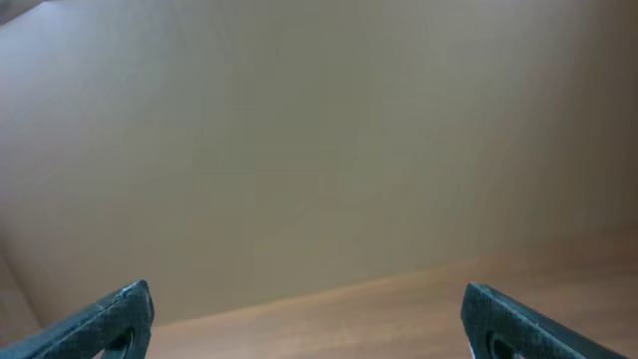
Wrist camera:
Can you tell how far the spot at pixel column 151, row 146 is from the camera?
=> Approx. 0.673 metres
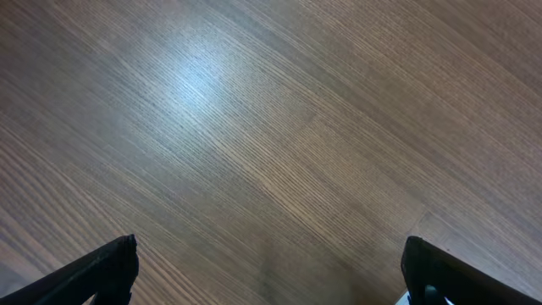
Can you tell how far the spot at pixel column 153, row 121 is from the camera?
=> Approx. 0.298 metres
